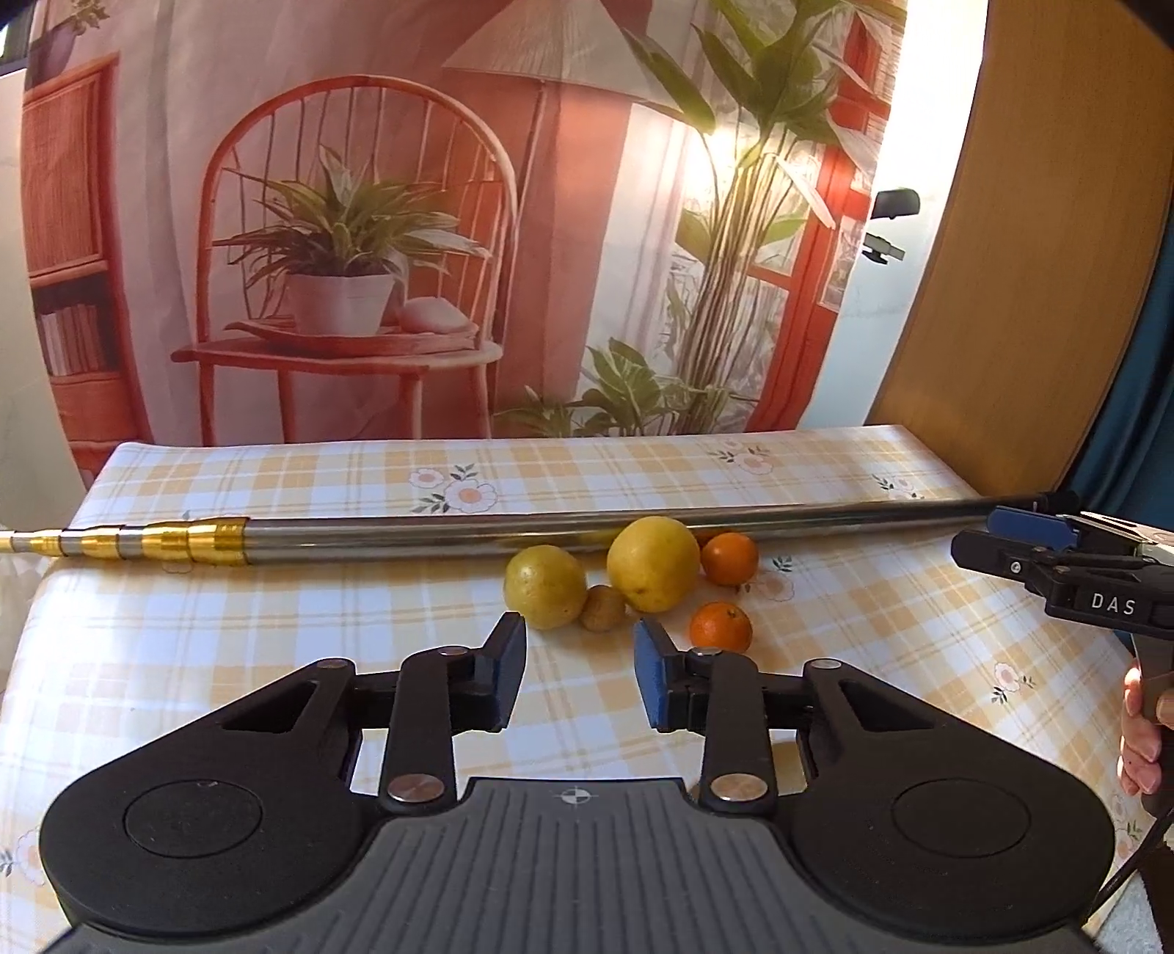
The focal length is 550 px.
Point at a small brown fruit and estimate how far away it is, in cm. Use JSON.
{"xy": [604, 607], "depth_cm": 30.6}
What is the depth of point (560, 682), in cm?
28.3
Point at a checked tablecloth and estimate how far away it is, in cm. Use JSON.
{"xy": [295, 646], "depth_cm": 26.6}
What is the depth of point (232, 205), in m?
0.497
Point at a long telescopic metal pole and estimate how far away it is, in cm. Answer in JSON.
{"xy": [588, 529], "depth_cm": 34.9}
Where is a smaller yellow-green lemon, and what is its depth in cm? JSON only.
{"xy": [546, 588], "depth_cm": 28.8}
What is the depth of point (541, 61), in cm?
47.6
